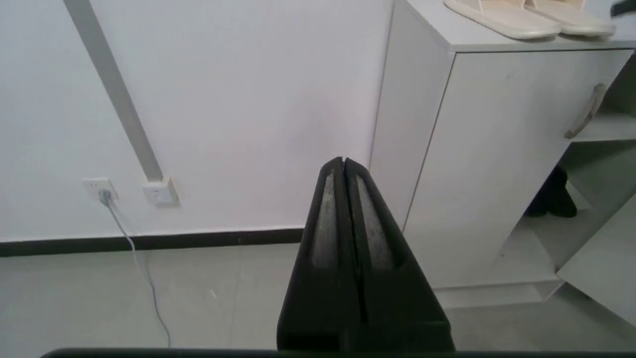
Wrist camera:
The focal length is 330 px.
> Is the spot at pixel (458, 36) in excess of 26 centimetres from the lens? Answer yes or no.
yes
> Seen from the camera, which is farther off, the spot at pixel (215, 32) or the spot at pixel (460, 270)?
the spot at pixel (460, 270)
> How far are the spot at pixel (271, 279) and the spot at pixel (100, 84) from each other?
73.3 centimetres
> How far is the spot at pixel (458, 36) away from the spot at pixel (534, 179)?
36.0 centimetres
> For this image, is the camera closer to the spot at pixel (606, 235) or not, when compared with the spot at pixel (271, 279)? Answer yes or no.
yes
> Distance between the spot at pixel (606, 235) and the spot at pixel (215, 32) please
105.6 centimetres
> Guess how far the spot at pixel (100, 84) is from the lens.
72.6 centimetres
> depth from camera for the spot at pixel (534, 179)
63.7 centimetres
